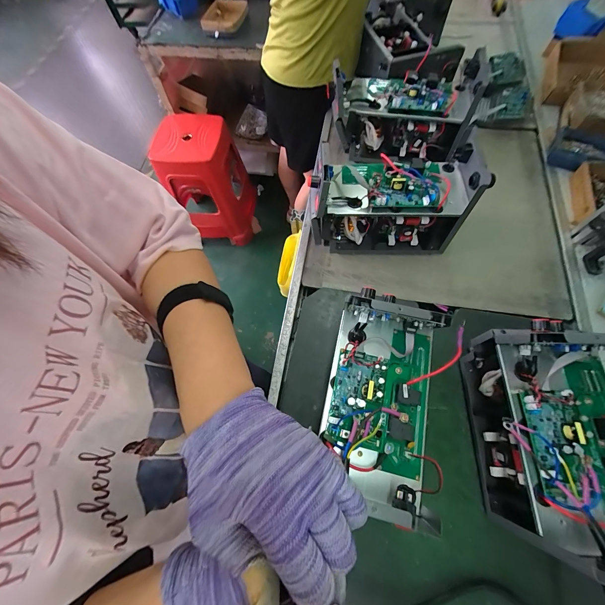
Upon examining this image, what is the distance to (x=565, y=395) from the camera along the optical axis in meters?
0.416

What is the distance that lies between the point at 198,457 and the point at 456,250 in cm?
70.7

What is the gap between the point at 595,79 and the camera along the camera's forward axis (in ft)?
2.805

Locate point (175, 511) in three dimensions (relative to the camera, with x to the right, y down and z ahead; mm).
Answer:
(-114, 188, 263)

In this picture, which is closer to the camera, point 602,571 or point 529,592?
point 602,571

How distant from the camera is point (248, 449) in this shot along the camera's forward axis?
17.4cm

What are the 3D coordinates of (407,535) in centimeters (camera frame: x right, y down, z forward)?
(18.0, 39.9, 50.0)

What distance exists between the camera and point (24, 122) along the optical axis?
209 mm

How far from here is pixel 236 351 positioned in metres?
0.250

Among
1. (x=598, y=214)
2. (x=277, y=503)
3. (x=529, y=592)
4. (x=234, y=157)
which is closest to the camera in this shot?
(x=277, y=503)

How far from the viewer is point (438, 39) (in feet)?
2.801

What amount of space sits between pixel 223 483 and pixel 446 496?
54.3cm

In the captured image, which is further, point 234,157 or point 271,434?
point 234,157

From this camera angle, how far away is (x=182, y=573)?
19.7cm

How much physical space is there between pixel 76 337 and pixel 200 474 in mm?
117

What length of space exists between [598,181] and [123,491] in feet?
3.753

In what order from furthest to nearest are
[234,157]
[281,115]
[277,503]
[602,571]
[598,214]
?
1. [234,157]
2. [281,115]
3. [598,214]
4. [602,571]
5. [277,503]

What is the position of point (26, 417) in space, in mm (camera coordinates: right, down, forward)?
(-157, 65, 166)

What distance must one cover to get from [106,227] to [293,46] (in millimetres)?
863

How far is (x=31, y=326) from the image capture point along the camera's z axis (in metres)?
0.170

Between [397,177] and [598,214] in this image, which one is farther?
[598,214]

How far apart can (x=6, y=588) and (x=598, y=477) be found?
58.9 cm

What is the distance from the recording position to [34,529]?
15.7cm
